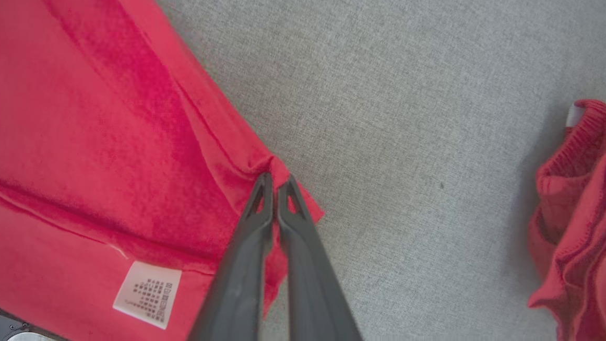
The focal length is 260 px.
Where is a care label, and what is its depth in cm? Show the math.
Pixel: (146, 293)
Edge pixels: (138, 318), (159, 267)
Size in pixels = √((159 − 138)² + (318 − 267)²) = 55 px
True size ≈ 2.7 cm
Depth = focal length × true size ÷ size in pixels = 260 × 2.7 ÷ 55 = 12.8 cm
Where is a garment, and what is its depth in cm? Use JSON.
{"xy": [109, 156], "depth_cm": 13.3}
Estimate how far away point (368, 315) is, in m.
0.16
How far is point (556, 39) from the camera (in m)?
0.17
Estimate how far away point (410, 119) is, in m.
0.15
